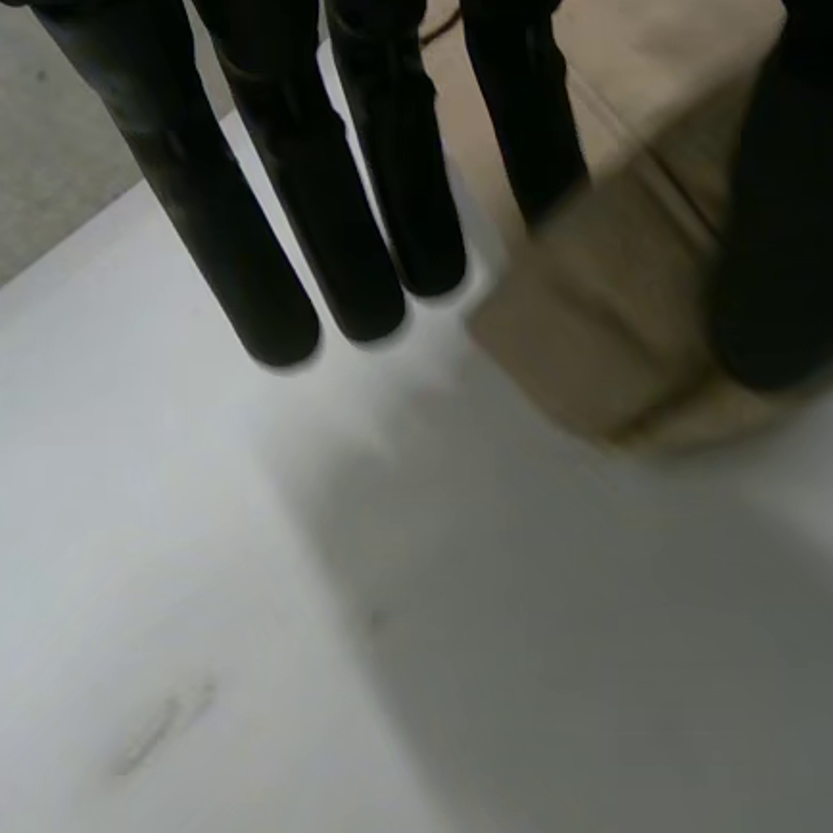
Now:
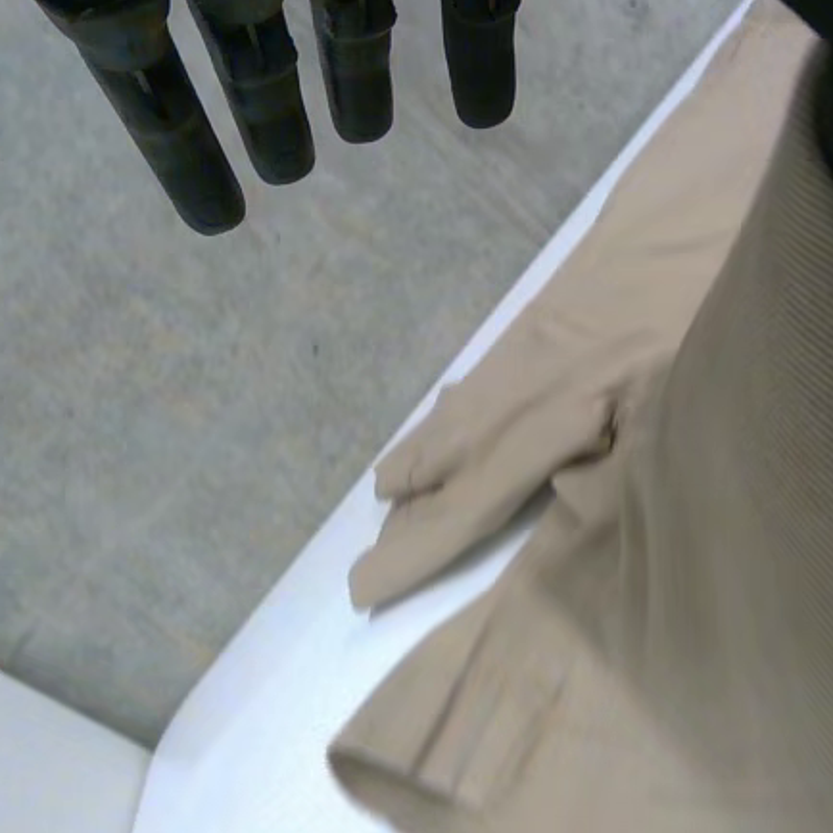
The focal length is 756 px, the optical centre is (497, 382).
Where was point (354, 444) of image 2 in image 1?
[71, 194]
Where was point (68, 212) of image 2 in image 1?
out of view
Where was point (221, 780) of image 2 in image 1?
out of view
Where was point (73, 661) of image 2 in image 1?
out of view
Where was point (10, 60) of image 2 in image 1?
out of view
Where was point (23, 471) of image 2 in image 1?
out of view
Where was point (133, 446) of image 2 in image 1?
out of view
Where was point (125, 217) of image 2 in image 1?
out of view
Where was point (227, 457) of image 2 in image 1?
out of view
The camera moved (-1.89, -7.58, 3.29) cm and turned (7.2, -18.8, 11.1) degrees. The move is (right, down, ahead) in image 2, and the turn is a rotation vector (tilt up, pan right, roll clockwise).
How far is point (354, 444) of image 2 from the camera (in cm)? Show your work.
Same point in image 1: (71, 194)
Lens distortion: small
Without the rotation = (71, 194) rotated by (-7.2, 18.8, -11.1) degrees = (344, 360)
Parallax in y = 360 - 444 = -84 px
Pixels from centre = 360 - 382 = -22 px
Depth = (focal length · move down - pixels from centre · move ahead) / parallax = (756 · (-7.58) - (-22) · 3.29) / (-84) = (-5730.48 - (-72.38)) / (-84) = -5658.1 / (-84) = 67.4 cm
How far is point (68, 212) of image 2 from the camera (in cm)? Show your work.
Same point in image 1: out of view, so can't triangulate
Estimated depth ≈ 58.0 cm
